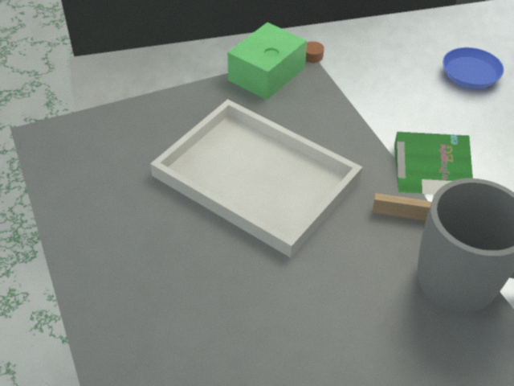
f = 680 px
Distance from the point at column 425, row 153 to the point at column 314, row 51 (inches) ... 7.9 inches
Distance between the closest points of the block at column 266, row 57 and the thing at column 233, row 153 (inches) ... 1.7 inches
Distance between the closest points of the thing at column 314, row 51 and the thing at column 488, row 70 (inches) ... 5.5 inches
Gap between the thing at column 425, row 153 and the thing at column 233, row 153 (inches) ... 1.5 inches
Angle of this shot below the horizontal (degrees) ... 48°
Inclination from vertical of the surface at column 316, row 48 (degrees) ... 90°
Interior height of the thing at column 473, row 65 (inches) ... 0.4 inches
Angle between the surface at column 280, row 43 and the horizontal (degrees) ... 0°
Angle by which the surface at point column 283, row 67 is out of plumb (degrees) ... 0°
